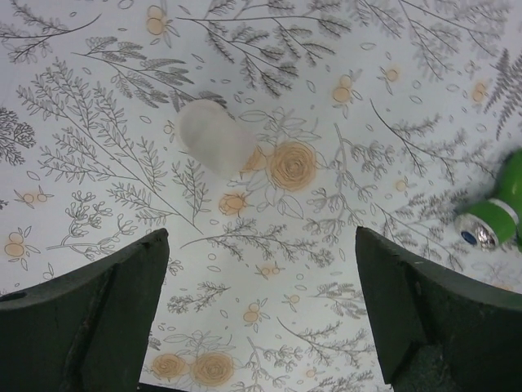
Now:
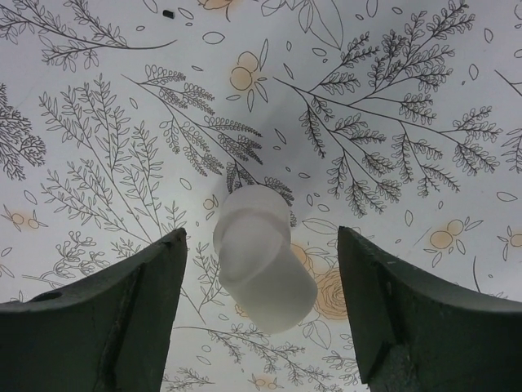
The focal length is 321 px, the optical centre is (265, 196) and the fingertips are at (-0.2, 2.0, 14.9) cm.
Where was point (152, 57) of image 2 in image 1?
[89, 32]
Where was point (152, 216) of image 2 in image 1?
[130, 155]
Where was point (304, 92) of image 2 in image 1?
[201, 20]
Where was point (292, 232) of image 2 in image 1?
[235, 129]
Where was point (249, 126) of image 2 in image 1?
[174, 58]
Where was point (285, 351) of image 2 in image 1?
[273, 234]
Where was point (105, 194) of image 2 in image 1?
[89, 151]
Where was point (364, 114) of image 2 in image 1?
[247, 21]
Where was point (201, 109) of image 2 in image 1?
[136, 58]
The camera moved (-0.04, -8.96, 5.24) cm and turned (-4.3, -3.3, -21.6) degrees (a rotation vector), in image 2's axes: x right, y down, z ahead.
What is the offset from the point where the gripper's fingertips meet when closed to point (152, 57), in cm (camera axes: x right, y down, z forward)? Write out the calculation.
In image 1: (89, 32)
Lens distortion: small
Without the rotation = (89, 32) rotated by (4.3, 3.3, 21.6) degrees = (182, -47)
Disparity in y = -47 - 57 = -104 px
Pixels from centre = -47 - 196 = -243 px
Depth = (focal length × move down - pixels from centre × move ahead) / disparity = (321 × (-8.96) - (-243) × 5.24) / (-104) = (-2876.16 - (-1273.32)) / (-104) = -1602.84 / (-104) = 15.4 cm
Right of the camera = (x - centre x) × depth / focal length = (152 - 265) × 15.4 / 321 = -5.4 cm
Down from the camera = (y - centre y) × depth / focal length = (57 - 196) × 15.4 / 321 = -6.7 cm
Offset = (right, down, depth) - fingertips = (-5.4, -6.7, 15.4) - (-0.2, 2.0, 14.9) = (-5.2, -8.7, 0.5) cm
Would the fingertips close on that exact spot? no
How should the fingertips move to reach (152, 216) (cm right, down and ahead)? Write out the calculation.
In image 1: (130, 155)
Lens distortion: small
Without the rotation = (130, 155) rotated by (4.3, 3.3, 21.6) degrees = (177, 88)
Disparity in y = 88 - 216 = -128 px
Pixels from centre = 88 - 196 = -108 px
Depth = (focal length × move down - pixels from centre × move ahead) / disparity = (321 × (-8.96) - (-108) × 5.24) / (-128) = (-2876.16 - (-565.92)) / (-128) = -2310.24 / (-128) = 18.0 cm
Right of the camera = (x - centre x) × depth / focal length = (152 - 265) × 18.0 / 321 = -6.3 cm
Down from the camera = (y - centre y) × depth / focal length = (216 - 196) × 18.0 / 321 = 1.1 cm
Offset = (right, down, depth) - fingertips = (-6.3, 1.1, 18.0) - (-0.2, 2.0, 14.9) = (-6.1, -0.9, 3.1) cm
Would the fingertips close on that exact spot? no
